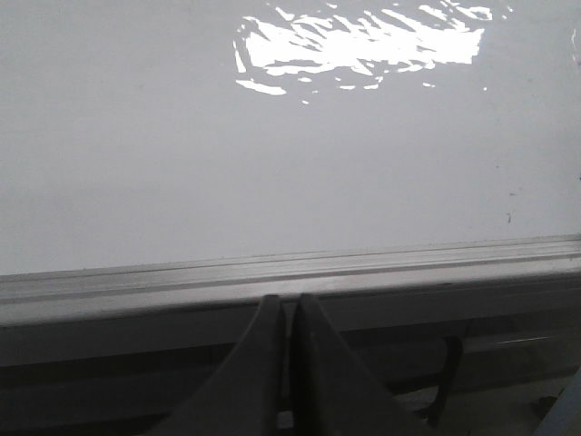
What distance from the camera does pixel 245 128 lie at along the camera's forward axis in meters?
0.20

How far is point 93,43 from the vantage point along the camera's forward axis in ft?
0.65

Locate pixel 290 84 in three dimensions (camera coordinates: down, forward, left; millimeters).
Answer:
(-54, 209, 0)

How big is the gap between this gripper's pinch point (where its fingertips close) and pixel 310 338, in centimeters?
2.8

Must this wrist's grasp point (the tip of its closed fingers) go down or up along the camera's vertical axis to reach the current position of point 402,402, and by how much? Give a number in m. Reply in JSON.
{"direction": "down", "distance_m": 0.072}

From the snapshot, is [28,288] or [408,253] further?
[408,253]

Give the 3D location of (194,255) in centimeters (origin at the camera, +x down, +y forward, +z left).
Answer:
(2.4, 19.0, 4.1)

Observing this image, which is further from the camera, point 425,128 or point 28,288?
point 425,128

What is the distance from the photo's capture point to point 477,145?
218mm

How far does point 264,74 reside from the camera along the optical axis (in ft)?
0.68

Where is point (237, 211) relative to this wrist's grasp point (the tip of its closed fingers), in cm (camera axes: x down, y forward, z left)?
(-2.8, 8.0, 2.3)

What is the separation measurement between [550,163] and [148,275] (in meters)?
0.20

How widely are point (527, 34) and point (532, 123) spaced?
0.05 m

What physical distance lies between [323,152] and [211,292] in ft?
0.26

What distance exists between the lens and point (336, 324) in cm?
19.1

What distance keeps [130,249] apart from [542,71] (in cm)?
21.7

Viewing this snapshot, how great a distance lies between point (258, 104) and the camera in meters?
0.20

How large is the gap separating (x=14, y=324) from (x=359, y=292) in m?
0.13

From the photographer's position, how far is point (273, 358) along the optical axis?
0.269 feet

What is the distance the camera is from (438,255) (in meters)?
0.21

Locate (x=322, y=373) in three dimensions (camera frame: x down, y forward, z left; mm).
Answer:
(30, 77, -5)

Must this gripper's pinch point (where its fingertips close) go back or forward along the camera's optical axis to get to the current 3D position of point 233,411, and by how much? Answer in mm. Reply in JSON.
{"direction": "back", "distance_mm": 51}

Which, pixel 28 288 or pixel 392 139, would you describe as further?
pixel 392 139

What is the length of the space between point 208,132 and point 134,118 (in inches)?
1.25

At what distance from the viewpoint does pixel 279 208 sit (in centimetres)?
19.9
